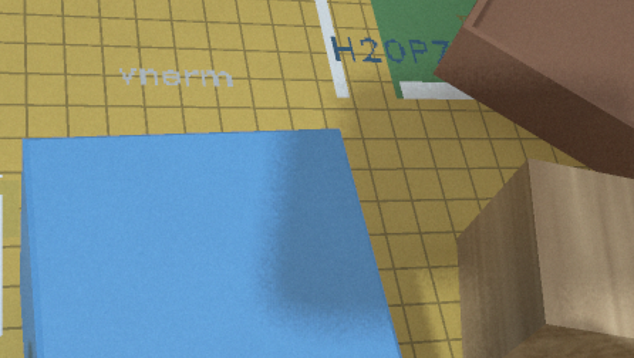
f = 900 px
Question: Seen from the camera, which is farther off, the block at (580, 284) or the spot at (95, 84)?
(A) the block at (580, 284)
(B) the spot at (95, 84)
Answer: B

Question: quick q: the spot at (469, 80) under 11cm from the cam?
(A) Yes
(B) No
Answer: B

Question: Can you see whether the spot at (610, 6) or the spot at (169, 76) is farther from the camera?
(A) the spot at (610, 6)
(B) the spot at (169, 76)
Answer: A

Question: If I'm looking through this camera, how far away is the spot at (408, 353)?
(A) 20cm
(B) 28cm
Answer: A

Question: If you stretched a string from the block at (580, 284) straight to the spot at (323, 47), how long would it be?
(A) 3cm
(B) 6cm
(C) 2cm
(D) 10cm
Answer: D

